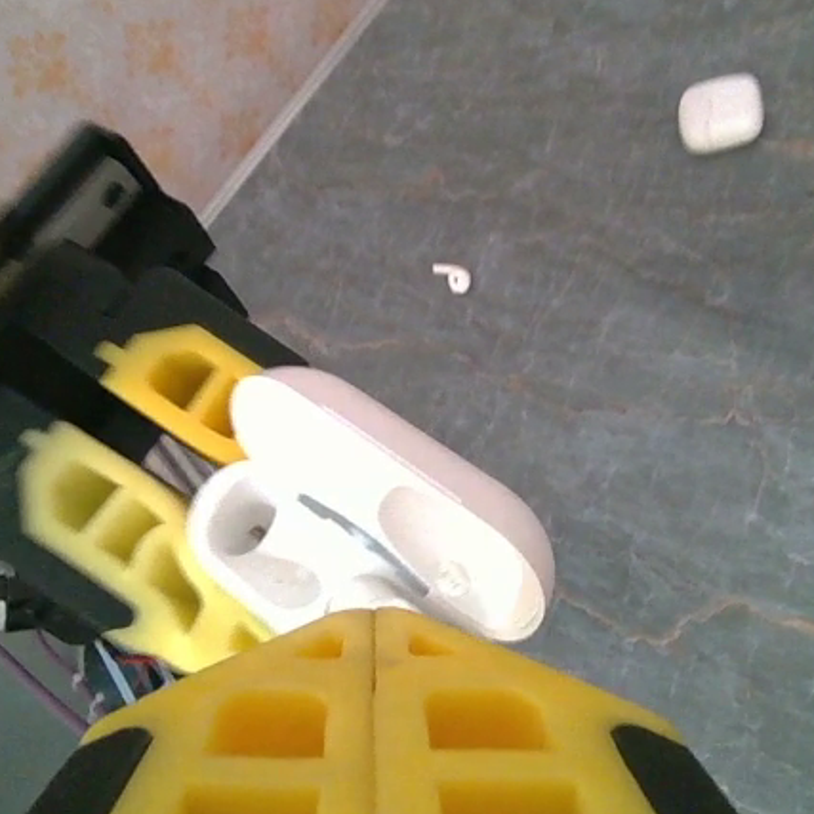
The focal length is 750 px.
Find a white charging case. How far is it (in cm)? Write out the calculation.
Location: (345, 511)
Endpoints: (244, 461), (511, 639)
Size in the image = sqrt((511 - 244)^2 + (639 - 461)^2) = 321 px
True size: about 5.5 cm
Distance = focal length * true size / size in the image = 750 * 5.5 / 321 = 12.9 cm
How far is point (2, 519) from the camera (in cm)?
13.1
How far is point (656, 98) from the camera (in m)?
0.479
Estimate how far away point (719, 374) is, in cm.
40.0
